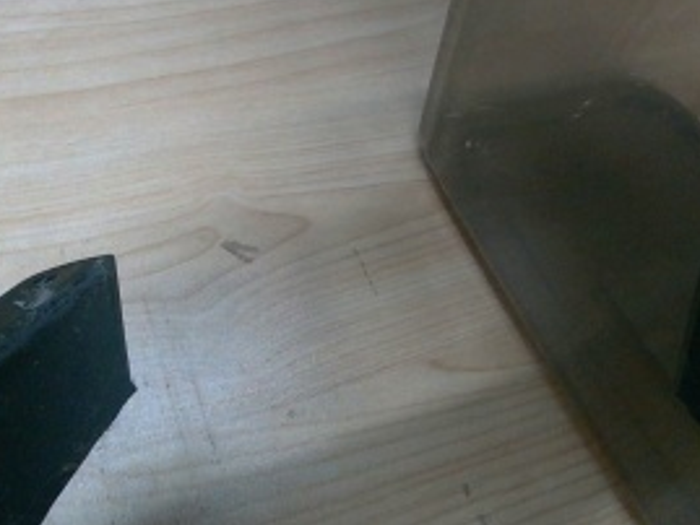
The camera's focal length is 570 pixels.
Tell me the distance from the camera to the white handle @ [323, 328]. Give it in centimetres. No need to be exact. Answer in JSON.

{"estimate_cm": null}

